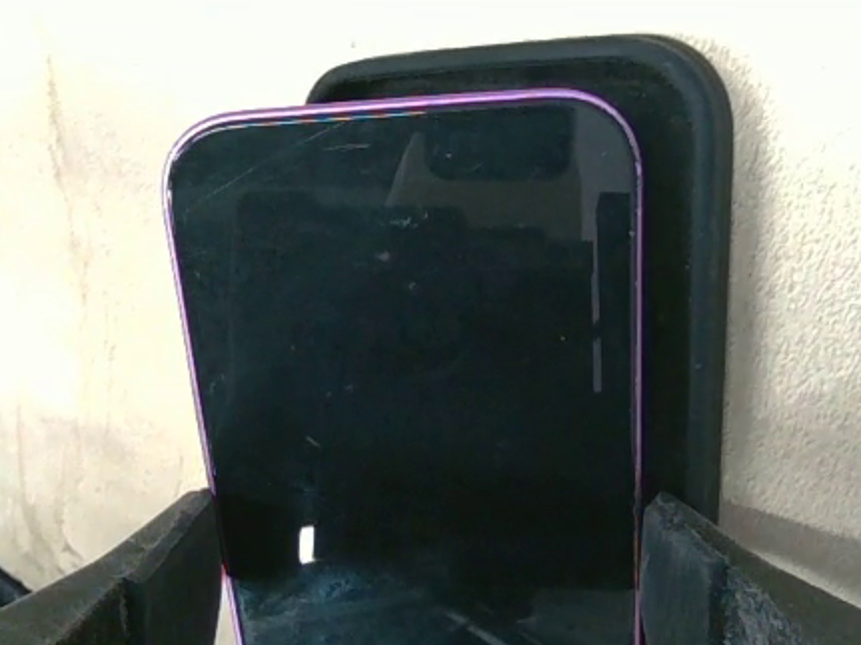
Compared with the jaws, the black phone case at (x=648, y=74) is off to the right.
